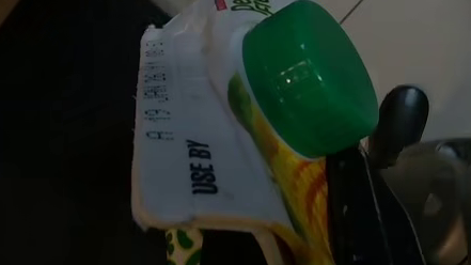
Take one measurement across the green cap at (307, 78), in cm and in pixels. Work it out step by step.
True size ≈ 2.6 cm
Opposite edges: (272, 16), (346, 146)
Apparent size = √((346 − 272)² + (146 − 16)²) = 150 px
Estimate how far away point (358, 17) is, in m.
0.66
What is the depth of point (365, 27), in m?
0.66
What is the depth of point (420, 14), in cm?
64.4
